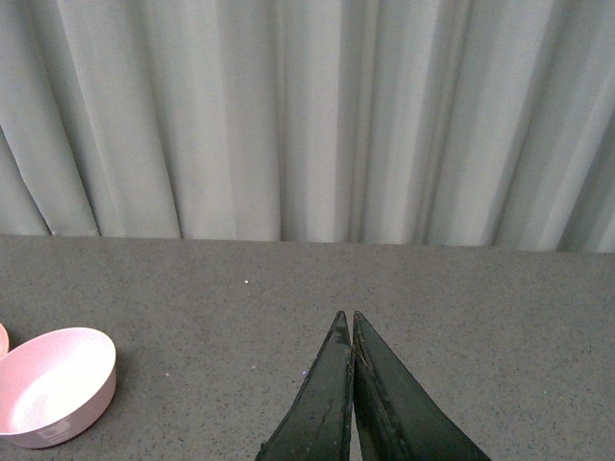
### Judge whether the point at x=192, y=136 lies more than 100 centimeters away from the camera.
a. No
b. Yes
a

### Judge whether the point at x=359, y=93 lies more than 29 centimeters away from the camera.
a. Yes
b. No
a

### Judge whether the point at x=322, y=327 lies more than 20 centimeters away from the camera.
a. Yes
b. No
a

### Judge whether the point at x=221, y=260 lies more than 30 centimeters away from the camera.
a. Yes
b. No
a

### Judge whether the point at x=126, y=441 lies more than 20 centimeters away from the camera.
a. No
b. Yes
b

### Judge whether the point at x=572, y=279 lies more than 140 centimeters away from the camera.
a. No
b. Yes
a

### How far does the camera sit from the point at x=503, y=317?
a. 51.0 centimeters
b. 83.8 centimeters
c. 226.5 centimeters
d. 137.8 centimeters
a

